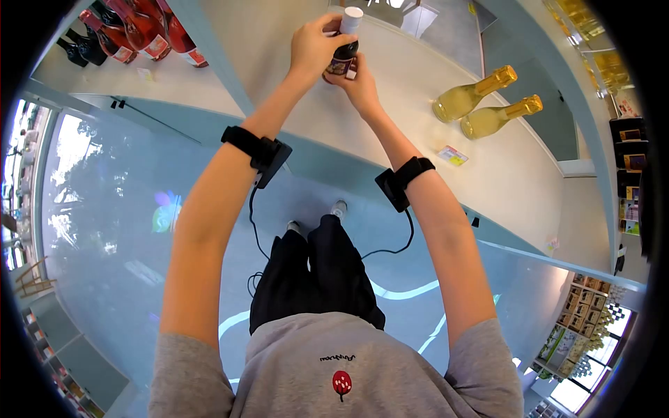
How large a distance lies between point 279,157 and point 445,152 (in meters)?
0.351

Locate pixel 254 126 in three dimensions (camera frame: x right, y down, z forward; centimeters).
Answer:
(-7.8, -8.7, 20.2)

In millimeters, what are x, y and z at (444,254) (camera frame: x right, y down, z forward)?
(144, 55, 236)

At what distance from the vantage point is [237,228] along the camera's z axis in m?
1.360

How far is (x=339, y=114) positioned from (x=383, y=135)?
0.139 m

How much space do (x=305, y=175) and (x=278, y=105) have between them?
1090mm

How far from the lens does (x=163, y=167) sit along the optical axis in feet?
2.346

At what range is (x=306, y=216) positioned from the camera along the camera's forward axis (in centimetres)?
133.8

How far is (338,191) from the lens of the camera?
1.348 meters

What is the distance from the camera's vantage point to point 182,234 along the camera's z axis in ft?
0.583

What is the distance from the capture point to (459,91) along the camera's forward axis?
0.334 meters

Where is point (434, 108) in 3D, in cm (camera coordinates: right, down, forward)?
(24.5, -23.7, 41.5)

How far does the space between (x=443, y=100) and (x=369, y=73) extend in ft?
0.692

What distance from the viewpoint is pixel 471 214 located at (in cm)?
54.0

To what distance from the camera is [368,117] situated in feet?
1.001

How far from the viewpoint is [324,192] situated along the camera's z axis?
4.376 feet
